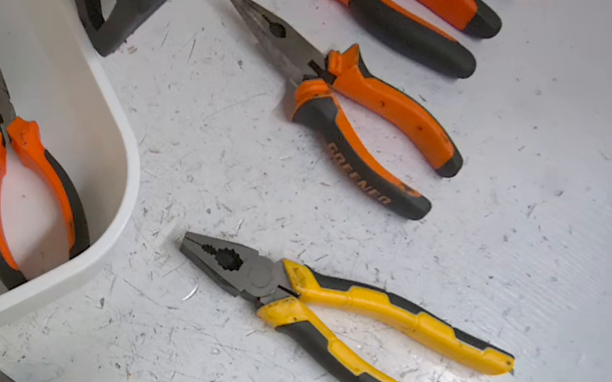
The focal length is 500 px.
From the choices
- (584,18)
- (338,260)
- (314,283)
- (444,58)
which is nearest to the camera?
(314,283)

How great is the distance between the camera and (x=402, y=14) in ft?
1.15

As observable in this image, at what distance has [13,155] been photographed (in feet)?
0.85

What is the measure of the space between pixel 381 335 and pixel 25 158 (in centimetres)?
21.4

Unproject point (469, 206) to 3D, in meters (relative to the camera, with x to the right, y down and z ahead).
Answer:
(0.087, 0.012, 0.335)

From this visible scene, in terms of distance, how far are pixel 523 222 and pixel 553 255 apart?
0.02 m

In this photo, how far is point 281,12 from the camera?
351 millimetres

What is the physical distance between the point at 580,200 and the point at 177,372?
0.25m

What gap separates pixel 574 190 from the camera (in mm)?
359

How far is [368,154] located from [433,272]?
0.236ft

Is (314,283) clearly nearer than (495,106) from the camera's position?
Yes

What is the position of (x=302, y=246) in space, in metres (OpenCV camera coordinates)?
(-0.004, 0.030, 0.294)

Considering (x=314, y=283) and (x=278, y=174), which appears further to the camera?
(x=278, y=174)

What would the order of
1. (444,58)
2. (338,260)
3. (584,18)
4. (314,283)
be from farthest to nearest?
(584,18)
(444,58)
(338,260)
(314,283)

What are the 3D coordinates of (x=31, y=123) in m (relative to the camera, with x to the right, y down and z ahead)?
(-0.146, -0.037, 0.252)

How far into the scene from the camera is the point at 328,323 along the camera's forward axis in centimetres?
28.1

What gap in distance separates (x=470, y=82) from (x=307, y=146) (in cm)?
11.2

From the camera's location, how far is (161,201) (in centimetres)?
27.7

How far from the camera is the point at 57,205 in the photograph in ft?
0.84

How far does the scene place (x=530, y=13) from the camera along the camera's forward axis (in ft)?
1.32

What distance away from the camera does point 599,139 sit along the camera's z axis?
0.38m

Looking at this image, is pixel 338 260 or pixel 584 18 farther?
pixel 584 18

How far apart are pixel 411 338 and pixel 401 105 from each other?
12.3cm
